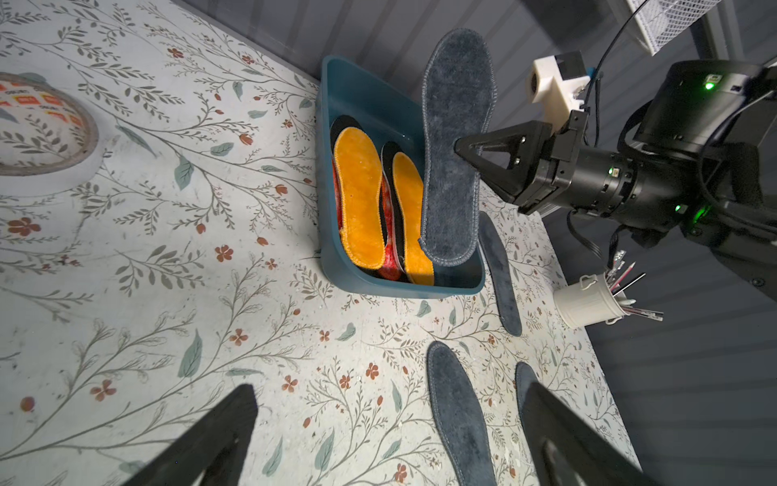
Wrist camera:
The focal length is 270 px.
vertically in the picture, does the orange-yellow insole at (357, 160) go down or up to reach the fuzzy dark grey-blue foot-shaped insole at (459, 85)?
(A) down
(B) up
(B) up
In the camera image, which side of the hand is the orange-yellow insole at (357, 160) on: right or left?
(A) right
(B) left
(B) left
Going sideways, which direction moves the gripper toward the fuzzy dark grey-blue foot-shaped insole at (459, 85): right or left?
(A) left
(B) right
(B) right
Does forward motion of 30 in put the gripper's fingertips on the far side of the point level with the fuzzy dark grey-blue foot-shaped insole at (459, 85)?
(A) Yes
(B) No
(A) Yes
